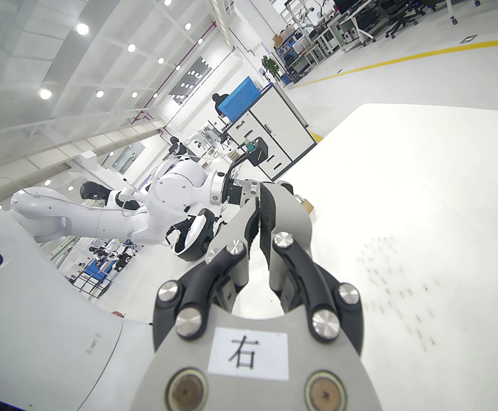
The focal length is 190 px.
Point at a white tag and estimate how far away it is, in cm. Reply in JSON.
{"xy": [239, 353], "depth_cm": 5.1}
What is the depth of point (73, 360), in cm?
28.9
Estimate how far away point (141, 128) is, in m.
5.71
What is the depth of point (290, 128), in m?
2.23
